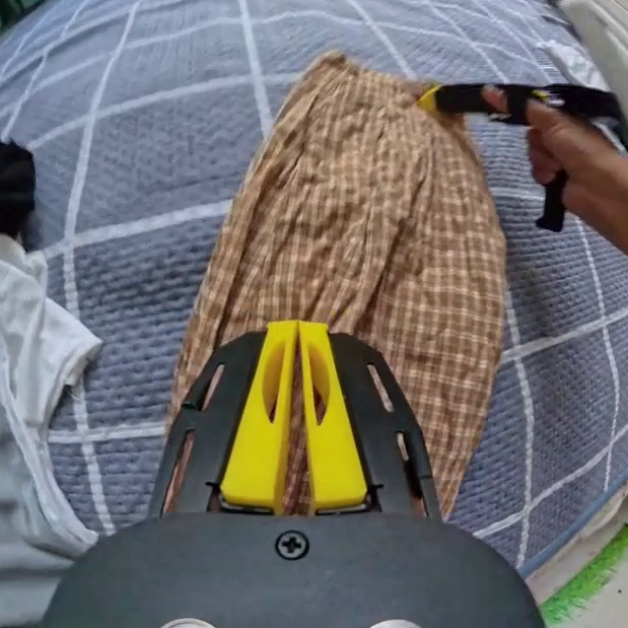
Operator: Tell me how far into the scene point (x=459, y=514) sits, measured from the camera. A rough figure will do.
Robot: About 19 cm.
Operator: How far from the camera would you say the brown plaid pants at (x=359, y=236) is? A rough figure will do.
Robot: About 20 cm.
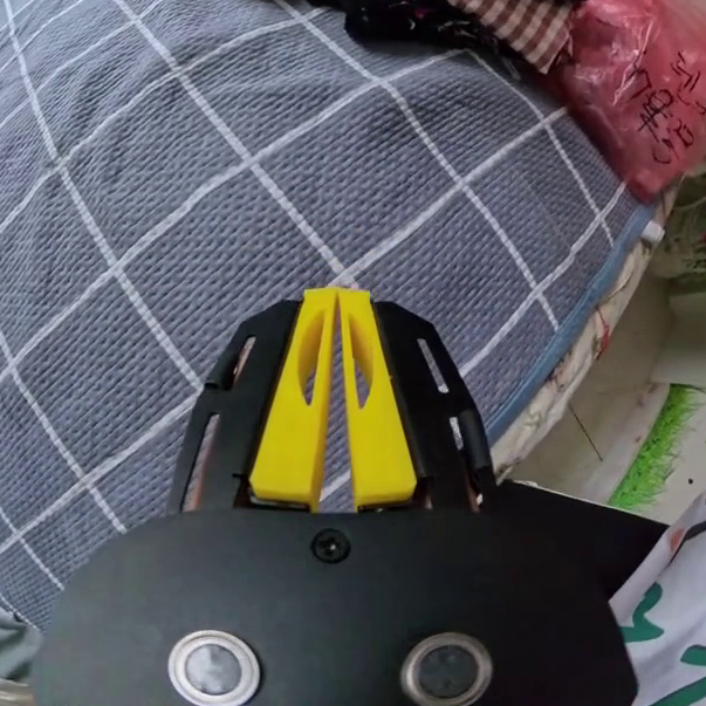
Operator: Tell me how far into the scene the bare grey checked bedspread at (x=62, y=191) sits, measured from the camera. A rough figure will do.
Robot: About 25 cm.
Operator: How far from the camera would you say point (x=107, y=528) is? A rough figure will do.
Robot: About 29 cm.
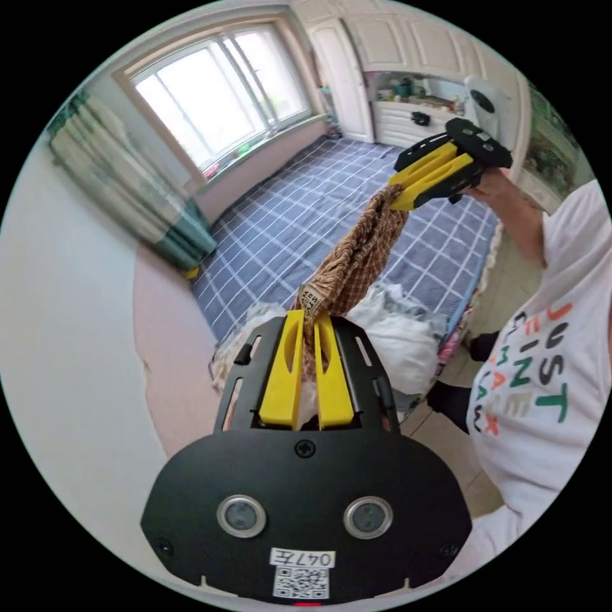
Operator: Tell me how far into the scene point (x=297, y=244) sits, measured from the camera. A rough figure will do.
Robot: About 118 cm.
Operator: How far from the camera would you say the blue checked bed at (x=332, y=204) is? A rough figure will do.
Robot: About 124 cm.
